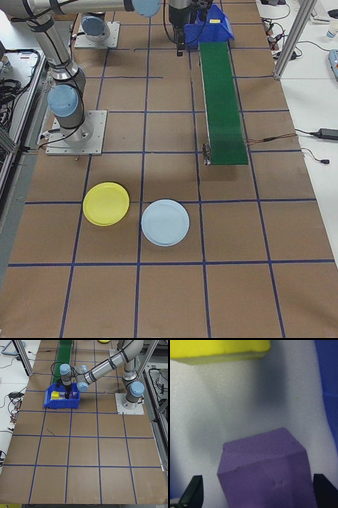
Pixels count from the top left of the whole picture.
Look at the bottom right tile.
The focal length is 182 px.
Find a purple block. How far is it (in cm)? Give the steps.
Pixel: (265, 468)
Edge pixels: (220, 481), (309, 466)
Size in the image = √((309 - 220)² + (481 - 466)²) = 90 px
Physical size ≈ 6.4 cm
Depth = focal length × physical size / size in the image = 182 × 6.4 / 90 = 12.9 cm
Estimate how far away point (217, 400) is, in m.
0.17
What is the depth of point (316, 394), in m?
0.17
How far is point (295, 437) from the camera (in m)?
0.17
